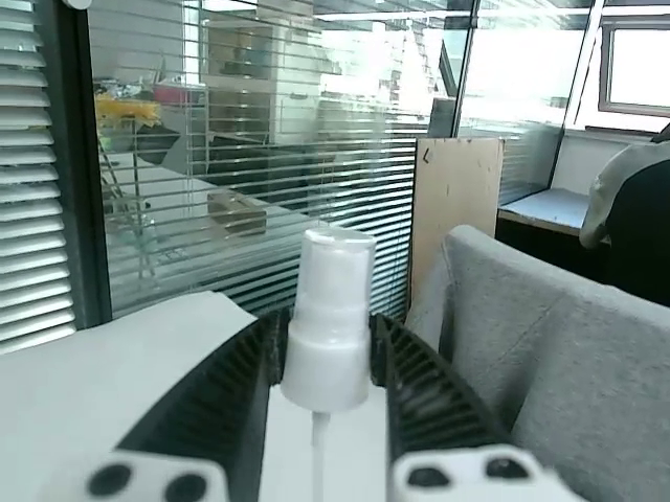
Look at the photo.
| point (x=98, y=264) depth (mm) | 644 |
| point (x=158, y=296) range from camera (mm) | 746 |
| estimated depth of point (x=504, y=347) (mm) | 501 |
| estimated depth of point (x=40, y=398) (mm) | 518 |
| point (x=400, y=58) observed depth (mm) | 1000 |
| point (x=616, y=314) depth value (mm) | 417 |
